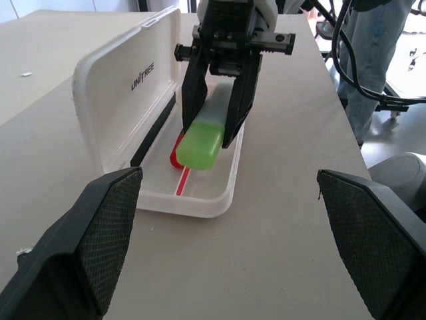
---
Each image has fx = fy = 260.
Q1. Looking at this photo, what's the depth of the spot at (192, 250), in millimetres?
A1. 162 millimeters

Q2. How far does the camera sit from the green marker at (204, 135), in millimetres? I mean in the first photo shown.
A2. 180 millimeters

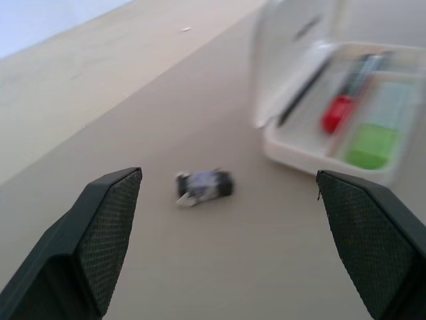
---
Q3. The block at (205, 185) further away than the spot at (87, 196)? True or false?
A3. true

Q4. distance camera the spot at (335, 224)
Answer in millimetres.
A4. 88 millimeters

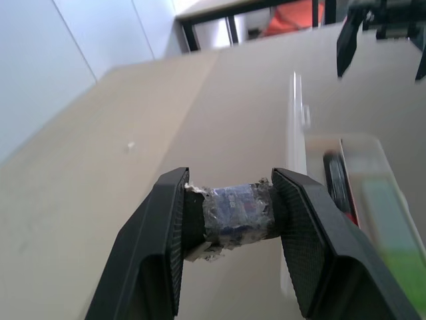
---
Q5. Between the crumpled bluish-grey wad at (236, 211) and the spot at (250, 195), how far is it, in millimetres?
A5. 8 millimeters

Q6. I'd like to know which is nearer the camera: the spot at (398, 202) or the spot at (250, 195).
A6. the spot at (250, 195)

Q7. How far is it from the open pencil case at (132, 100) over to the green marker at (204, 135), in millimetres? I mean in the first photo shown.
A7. 81 millimeters

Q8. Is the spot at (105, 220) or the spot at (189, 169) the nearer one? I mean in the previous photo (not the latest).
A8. the spot at (105, 220)

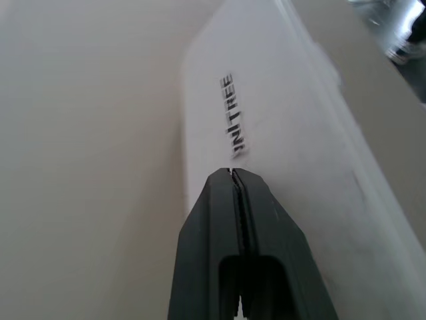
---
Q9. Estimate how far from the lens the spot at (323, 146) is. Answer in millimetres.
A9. 86 millimeters

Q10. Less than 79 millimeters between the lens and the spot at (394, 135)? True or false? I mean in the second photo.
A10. false

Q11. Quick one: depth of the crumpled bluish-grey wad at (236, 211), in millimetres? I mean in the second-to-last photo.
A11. 86 millimeters

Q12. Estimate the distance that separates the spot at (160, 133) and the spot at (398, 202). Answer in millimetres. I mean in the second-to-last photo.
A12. 374 millimeters

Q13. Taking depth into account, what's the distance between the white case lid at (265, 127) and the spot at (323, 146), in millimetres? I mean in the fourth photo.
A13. 25 millimeters

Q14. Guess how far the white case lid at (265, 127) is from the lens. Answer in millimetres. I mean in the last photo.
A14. 104 millimeters

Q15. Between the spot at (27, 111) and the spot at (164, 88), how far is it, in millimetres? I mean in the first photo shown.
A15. 180 millimeters

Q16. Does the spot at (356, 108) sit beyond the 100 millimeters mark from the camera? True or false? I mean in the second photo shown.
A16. true

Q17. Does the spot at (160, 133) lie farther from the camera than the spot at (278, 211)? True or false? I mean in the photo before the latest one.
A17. true

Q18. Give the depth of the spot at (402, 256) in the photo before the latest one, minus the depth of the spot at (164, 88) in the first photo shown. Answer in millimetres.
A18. -113 millimeters

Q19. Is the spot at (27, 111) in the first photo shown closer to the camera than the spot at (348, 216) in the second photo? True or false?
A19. false

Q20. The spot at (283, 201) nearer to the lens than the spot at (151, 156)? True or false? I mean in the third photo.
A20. true

